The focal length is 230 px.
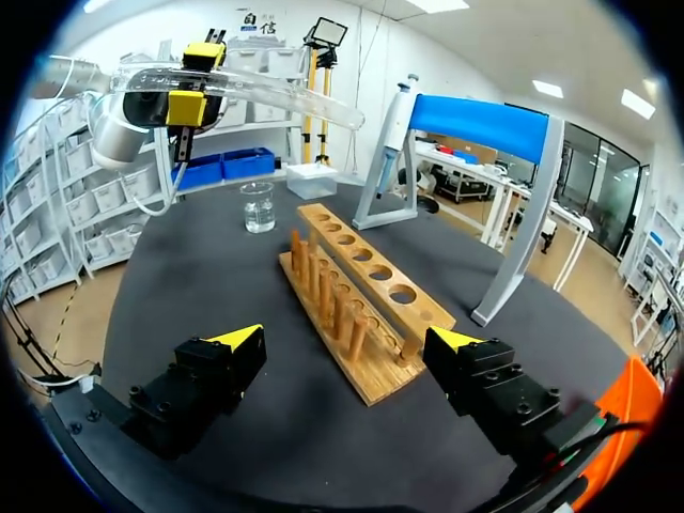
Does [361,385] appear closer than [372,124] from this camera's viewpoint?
Yes

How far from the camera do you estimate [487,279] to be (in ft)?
1.053

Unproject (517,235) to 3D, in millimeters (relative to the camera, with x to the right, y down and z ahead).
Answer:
(194, -15, 202)

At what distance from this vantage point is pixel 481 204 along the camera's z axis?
3145 mm

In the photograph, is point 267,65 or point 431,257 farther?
point 267,65

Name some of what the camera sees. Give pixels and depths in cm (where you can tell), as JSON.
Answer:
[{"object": "pipette", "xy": [394, 122], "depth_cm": 31.2}, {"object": "tube", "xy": [268, 90], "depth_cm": 11.7}, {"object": "rack", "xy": [358, 290]}, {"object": "beaker", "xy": [258, 206]}]

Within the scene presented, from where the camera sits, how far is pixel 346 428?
0.472ft

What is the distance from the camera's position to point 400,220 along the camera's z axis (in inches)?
19.14

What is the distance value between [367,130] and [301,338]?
2799mm

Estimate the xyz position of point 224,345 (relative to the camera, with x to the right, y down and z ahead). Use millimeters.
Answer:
(-42, 33, 64)

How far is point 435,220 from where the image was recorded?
502mm

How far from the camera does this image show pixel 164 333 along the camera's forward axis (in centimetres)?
19.1

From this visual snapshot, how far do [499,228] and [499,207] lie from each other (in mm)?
169

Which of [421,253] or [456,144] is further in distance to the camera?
[456,144]

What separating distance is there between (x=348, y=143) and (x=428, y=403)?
2705mm

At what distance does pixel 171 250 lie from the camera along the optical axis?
13.25 inches

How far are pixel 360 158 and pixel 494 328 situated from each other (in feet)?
9.011

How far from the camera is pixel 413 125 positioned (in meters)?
0.320
